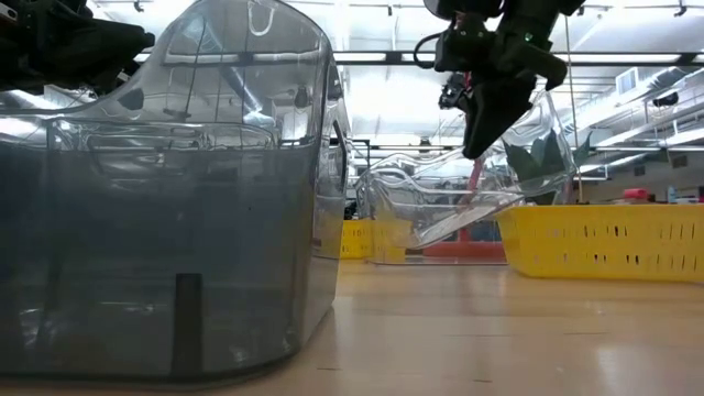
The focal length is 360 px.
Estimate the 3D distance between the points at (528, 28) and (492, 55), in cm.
4.8
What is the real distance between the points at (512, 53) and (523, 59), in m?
0.011
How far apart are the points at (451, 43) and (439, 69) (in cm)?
4.7
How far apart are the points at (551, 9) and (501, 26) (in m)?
0.056
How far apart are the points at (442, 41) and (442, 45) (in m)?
0.005
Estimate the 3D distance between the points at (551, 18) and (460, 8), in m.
0.098
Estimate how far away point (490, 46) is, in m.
0.383
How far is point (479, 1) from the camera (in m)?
0.399
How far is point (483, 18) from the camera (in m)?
0.417
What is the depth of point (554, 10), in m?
0.385
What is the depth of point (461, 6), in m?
0.412
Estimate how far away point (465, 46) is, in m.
0.377
